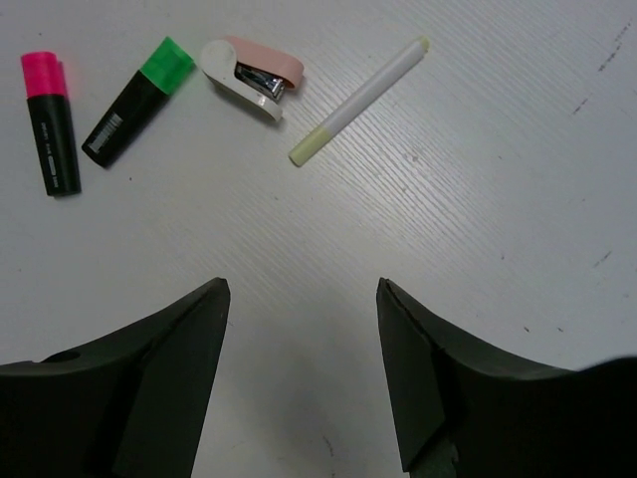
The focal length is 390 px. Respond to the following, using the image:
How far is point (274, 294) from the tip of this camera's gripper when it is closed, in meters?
0.139

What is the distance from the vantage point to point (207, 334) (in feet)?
0.402

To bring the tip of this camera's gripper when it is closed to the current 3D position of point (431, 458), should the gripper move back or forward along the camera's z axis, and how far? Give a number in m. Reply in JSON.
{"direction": "back", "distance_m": 0.068}

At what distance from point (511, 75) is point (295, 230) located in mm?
185

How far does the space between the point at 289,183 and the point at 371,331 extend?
121 mm

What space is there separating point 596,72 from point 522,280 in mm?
150

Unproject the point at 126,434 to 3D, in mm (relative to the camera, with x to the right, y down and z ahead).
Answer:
(-36, 36, 72)

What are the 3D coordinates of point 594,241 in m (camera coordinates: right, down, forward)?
(0.188, -0.002, 0.263)

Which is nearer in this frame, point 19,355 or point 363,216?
point 363,216

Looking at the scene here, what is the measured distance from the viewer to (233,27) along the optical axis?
286 millimetres

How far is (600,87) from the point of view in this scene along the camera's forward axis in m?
0.261

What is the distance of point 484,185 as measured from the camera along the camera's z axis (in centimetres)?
26.9

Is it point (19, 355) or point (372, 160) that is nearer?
point (372, 160)

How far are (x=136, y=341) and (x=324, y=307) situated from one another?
0.661 ft

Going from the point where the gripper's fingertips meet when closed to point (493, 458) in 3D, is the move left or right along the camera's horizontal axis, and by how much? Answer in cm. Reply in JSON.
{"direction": "right", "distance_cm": 3.3}

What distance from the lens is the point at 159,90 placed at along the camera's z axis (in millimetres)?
279

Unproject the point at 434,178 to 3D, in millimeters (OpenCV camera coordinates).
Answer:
(81, -46, 272)

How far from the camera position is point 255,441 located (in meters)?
0.287

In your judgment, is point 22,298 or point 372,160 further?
point 22,298

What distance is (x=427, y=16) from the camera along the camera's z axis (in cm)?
27.2

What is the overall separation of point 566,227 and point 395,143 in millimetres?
130

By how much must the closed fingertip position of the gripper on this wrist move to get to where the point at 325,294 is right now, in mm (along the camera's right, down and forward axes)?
(11, 19, 131)

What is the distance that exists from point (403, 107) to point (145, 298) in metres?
0.236

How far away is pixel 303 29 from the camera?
0.281m

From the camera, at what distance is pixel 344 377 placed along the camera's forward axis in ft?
0.919
